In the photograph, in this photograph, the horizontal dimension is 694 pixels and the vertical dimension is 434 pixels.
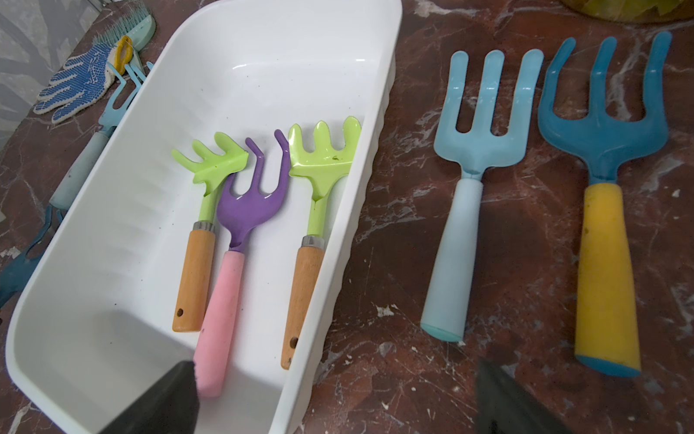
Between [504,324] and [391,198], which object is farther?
[391,198]

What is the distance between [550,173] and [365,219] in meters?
0.139

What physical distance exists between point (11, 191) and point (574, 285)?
27.39 inches

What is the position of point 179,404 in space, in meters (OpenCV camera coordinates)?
(-0.048, 0.050, 0.083)

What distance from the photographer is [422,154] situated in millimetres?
253

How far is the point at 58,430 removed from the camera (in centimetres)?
25.2

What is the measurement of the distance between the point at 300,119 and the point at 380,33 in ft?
0.349

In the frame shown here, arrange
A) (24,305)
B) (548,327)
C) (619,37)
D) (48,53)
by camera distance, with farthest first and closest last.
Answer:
(48,53) → (619,37) → (24,305) → (548,327)

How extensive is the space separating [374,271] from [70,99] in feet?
1.905

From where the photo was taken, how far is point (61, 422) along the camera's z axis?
0.559 ft

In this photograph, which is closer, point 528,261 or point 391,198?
point 528,261

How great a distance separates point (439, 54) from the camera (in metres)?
0.285

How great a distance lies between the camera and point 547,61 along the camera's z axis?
0.251 m

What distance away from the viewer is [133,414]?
0.229 ft

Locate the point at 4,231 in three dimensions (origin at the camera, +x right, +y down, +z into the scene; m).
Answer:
(-0.480, 0.019, 0.385)

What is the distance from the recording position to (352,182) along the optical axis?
176 mm

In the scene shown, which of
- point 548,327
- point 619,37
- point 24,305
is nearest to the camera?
point 548,327

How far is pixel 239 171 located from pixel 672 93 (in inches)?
13.95

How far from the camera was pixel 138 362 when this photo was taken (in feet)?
0.799

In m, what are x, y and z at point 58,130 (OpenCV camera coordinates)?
(-0.464, -0.129, 0.441)

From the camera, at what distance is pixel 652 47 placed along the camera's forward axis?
0.694ft

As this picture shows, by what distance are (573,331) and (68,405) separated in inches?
12.42

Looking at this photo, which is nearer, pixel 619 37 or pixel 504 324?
pixel 504 324
